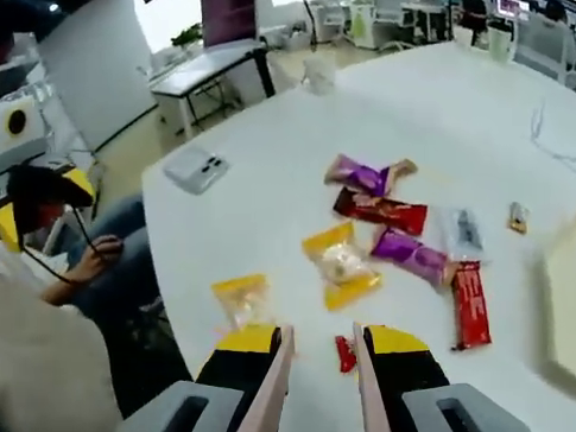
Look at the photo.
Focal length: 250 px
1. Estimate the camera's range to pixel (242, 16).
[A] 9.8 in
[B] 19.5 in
[B]
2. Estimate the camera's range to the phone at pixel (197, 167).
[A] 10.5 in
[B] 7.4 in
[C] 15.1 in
[C]
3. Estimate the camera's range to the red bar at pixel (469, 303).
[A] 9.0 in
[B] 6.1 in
[B]
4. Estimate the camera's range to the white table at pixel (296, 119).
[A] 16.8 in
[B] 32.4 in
[A]
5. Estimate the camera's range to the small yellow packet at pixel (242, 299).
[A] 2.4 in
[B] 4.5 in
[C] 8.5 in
[C]
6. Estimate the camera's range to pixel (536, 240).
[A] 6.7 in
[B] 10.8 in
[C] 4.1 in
[A]
